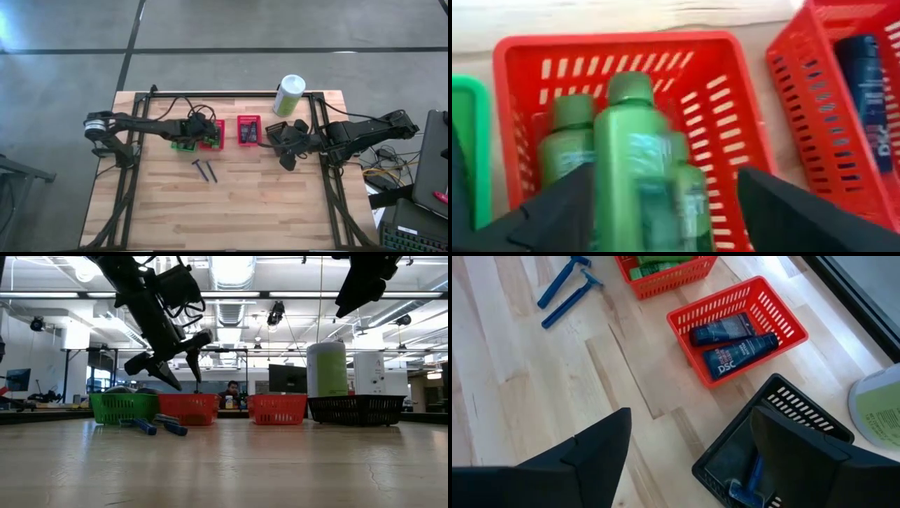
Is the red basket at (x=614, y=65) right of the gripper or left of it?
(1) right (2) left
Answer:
2
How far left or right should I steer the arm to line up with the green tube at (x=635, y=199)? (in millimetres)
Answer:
left 11 millimetres
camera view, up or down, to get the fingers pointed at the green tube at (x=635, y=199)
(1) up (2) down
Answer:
2
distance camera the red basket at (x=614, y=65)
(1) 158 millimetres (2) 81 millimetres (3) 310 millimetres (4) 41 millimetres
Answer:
1
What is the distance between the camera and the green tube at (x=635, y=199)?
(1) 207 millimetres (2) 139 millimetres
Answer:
2
